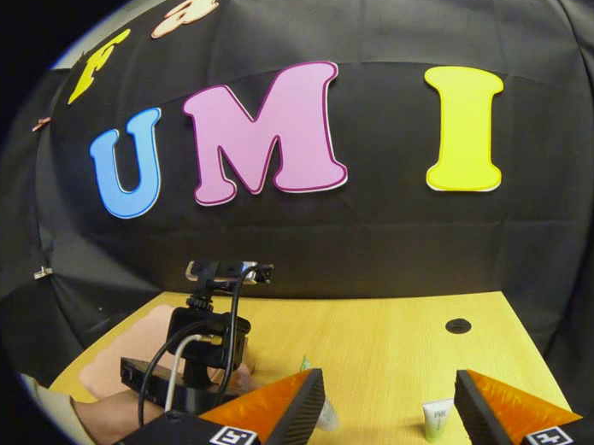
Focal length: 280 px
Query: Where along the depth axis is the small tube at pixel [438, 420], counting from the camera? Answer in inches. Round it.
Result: 8 inches
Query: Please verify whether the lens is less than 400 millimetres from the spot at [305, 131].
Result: no
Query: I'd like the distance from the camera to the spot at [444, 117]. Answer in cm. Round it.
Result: 44 centimetres
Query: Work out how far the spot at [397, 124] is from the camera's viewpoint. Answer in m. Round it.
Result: 0.47 metres
